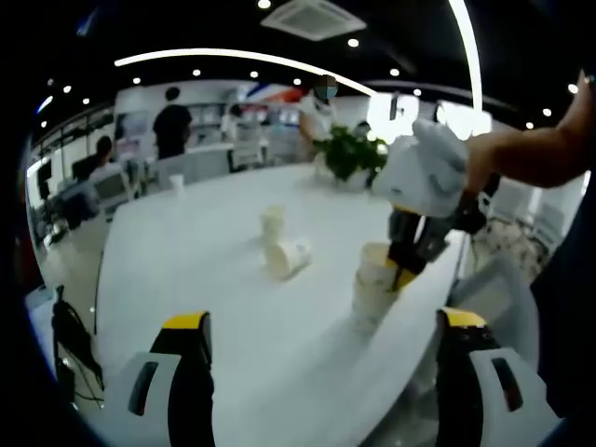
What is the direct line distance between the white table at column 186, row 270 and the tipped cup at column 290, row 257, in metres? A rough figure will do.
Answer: 0.32 metres
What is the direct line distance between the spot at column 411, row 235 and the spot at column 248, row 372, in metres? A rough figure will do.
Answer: 0.35 metres
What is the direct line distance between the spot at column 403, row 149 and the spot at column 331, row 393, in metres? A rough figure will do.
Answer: 0.37 metres
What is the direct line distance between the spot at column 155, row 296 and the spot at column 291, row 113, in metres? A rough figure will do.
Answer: 7.33 metres
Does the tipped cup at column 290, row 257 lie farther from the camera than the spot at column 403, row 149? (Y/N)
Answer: Y
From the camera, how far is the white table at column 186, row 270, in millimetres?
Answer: 475 millimetres
